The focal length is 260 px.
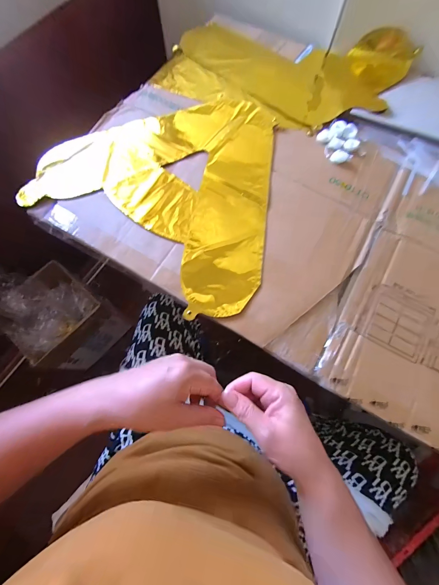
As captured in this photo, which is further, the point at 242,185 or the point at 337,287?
the point at 242,185

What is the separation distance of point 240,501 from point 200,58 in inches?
29.31

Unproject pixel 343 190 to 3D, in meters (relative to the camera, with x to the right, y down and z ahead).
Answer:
(0.195, -0.161, 0.414)

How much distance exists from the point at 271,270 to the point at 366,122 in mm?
322

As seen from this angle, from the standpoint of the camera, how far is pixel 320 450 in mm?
268

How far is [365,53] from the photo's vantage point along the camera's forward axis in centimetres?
50.2

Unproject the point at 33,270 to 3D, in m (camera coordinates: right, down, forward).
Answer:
(-0.624, -0.073, 0.883)

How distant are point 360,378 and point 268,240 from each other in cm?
21.6

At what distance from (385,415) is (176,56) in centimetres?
70.8

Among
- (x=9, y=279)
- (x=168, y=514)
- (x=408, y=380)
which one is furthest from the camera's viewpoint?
(x=9, y=279)

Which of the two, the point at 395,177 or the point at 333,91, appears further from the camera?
the point at 333,91

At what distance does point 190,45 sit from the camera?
53.3cm

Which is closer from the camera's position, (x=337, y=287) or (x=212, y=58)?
(x=337, y=287)

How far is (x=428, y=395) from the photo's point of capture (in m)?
0.320

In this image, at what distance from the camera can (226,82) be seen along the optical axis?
50.1 centimetres

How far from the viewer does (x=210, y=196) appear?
0.404 m

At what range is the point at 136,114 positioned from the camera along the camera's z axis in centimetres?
46.0

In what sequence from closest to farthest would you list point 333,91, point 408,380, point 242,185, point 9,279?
point 408,380, point 242,185, point 333,91, point 9,279

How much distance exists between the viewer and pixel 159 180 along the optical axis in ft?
1.368

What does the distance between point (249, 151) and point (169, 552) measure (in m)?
0.490

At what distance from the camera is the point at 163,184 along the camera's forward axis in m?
0.413

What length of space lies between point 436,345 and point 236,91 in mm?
529

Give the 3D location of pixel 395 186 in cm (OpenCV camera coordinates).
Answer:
(27.7, -16.6, 41.5)
